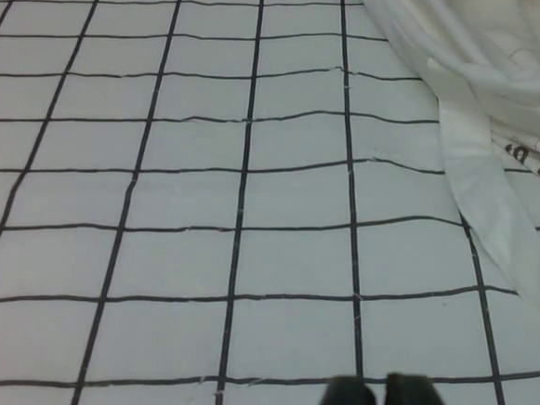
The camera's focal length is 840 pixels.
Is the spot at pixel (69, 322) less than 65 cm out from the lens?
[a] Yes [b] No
[a]
